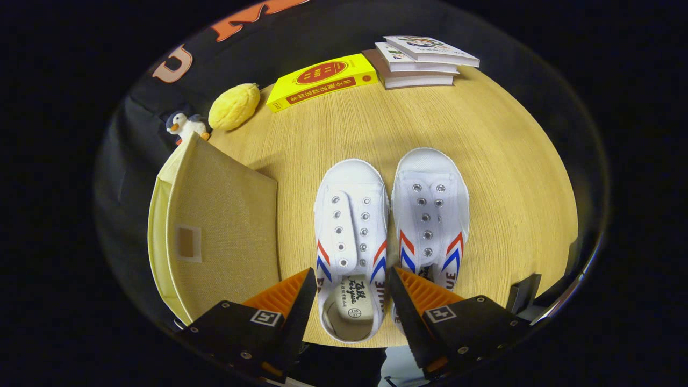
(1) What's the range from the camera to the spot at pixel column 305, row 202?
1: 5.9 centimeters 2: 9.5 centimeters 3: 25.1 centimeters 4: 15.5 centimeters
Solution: 3
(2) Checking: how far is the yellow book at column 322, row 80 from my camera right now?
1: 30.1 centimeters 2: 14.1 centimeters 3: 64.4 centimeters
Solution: 1
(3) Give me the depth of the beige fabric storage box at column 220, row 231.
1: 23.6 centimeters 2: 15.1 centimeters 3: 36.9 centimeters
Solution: 2
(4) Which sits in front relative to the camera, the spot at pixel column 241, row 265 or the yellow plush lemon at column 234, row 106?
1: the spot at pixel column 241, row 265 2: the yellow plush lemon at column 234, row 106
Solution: 1
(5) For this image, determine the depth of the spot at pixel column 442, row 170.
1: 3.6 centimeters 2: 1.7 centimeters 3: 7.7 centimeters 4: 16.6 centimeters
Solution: 4
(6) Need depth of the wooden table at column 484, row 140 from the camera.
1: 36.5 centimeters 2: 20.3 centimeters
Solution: 2
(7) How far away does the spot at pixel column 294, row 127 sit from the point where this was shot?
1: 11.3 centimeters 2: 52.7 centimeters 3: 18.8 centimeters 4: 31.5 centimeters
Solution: 4
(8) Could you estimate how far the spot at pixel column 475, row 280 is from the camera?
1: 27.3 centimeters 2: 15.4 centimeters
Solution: 2
